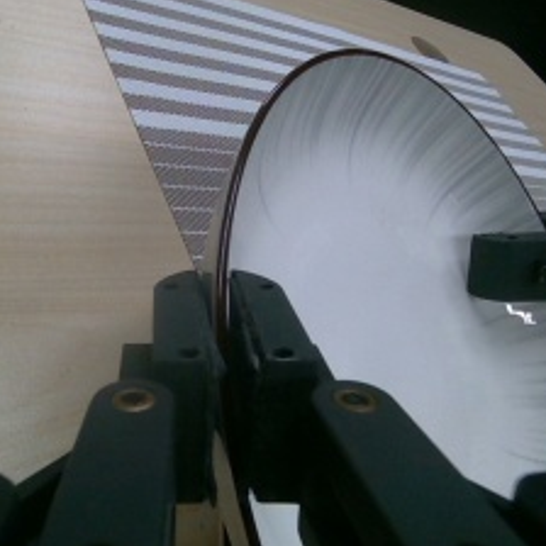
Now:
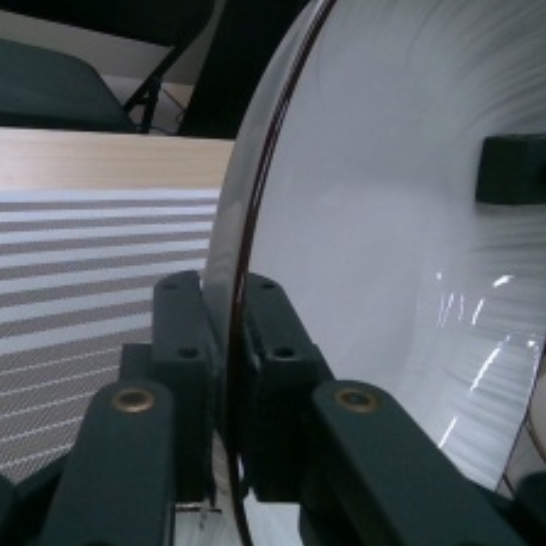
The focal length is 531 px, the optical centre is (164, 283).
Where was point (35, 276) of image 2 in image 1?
[221, 71]
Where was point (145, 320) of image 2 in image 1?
[329, 143]
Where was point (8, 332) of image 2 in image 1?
[201, 115]
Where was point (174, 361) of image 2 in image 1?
on the gripper
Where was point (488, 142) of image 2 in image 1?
moved
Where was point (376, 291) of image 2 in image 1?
out of view
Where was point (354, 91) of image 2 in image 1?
out of view
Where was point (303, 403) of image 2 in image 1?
on the gripper
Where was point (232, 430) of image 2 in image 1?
on the gripper
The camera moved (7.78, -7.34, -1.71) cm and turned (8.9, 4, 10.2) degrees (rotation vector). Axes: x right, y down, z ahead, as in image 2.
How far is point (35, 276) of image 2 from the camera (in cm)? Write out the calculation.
In image 1: (221, 71)
Lens distortion: small
With the camera's turn undone = (221, 71) rotated by (-8.9, -4, -10.2) degrees = (153, 159)
Shift in x = 153 - 35 = 118 px
Pixels from centre = 153 - 164 = -11 px
Depth = (focal length * move right - pixels from centre * move ahead) / shift = (531 * 7.78 - (-11) * (-1.71)) / 118 = (4131.18 - 18.81) / 118 = 4112.37 / 118 = 34.9 cm
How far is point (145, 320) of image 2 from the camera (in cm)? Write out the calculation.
In image 1: (329, 143)
Lens distortion: small
With the camera's turn undone = (329, 143) rotated by (-8.9, -4, -10.2) degrees = (266, 207)
Shift in x = 266 - 145 = 121 px
Pixels from centre = 266 - 164 = 102 px
Depth = (focal length * move right - pixels from centre * move ahead) / shift = (531 * 7.78 - 102 * (-1.71)) / 121 = (4131.18 - (-174.42)) / 121 = 4305.6 / 121 = 35.6 cm
